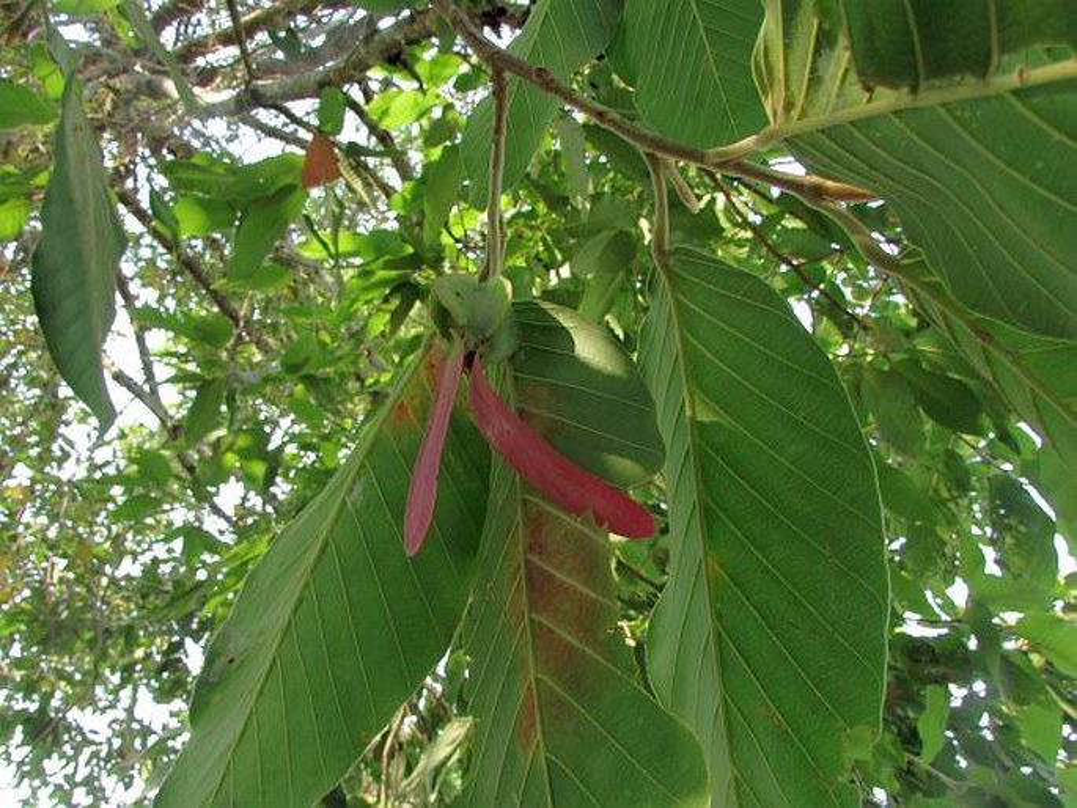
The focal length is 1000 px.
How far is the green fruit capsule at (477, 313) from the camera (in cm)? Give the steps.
Opposite edges: (434, 295), (511, 295)
Physical span ~ 4.4 cm
Apparent span = 511 - 434 = 77 px
Distance from the camera = focal length * physical span / apparent span = 1000 * 4.4 / 77 = 57.1 cm
